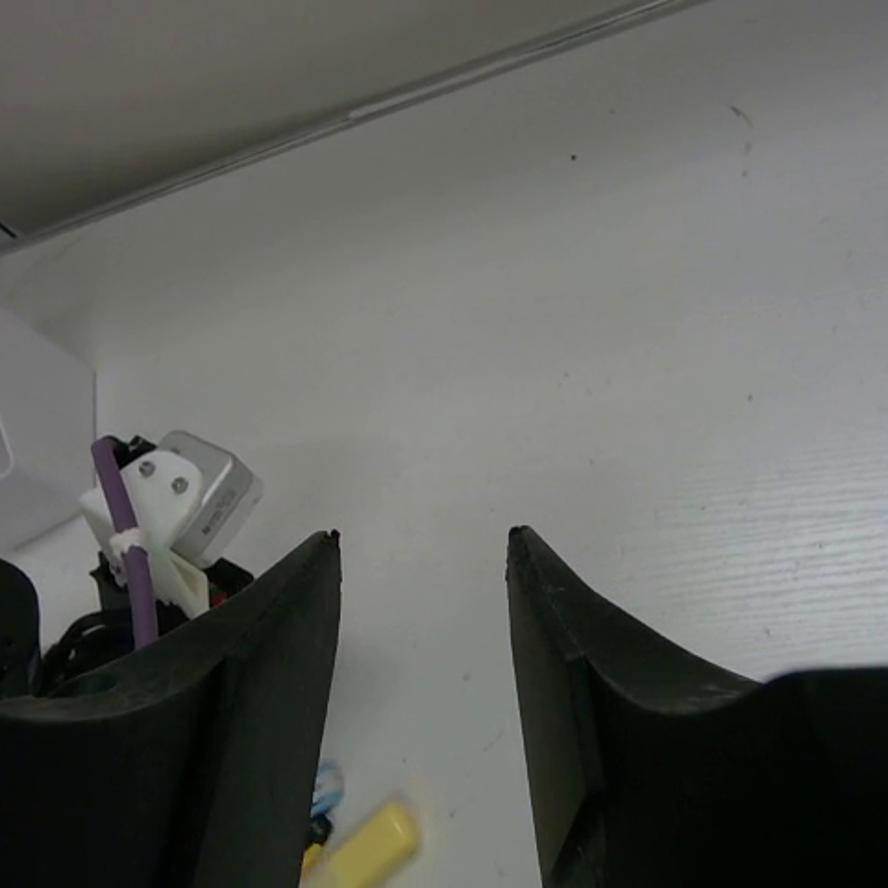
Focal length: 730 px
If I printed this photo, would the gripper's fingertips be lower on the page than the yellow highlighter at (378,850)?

no

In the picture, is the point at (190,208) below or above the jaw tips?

above

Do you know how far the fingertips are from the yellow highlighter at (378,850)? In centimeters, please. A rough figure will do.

about 26 cm

